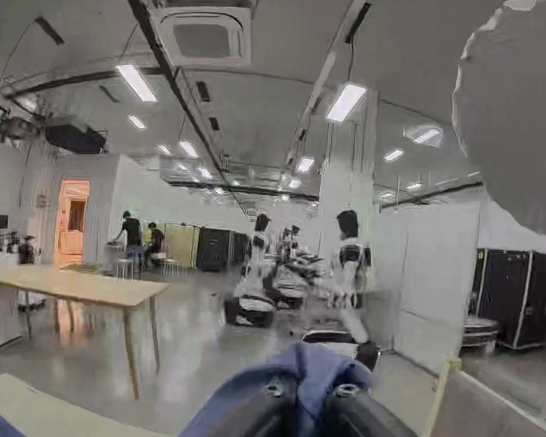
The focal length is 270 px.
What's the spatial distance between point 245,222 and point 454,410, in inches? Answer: 325.4in
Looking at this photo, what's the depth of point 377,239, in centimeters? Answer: 358.6cm
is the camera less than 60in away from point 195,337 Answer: no
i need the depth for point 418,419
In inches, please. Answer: 53.4in
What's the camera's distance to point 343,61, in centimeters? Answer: 499.0cm
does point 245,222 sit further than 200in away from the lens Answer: yes
